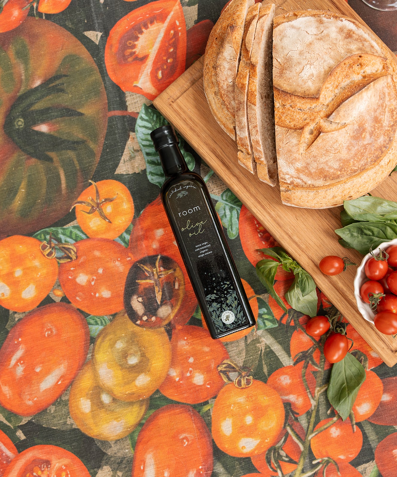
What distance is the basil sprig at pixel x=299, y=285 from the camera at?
53.0cm
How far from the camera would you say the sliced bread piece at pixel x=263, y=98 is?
48.3cm
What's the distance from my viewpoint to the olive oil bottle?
51.3cm
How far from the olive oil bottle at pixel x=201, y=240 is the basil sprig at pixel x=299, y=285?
14.1cm
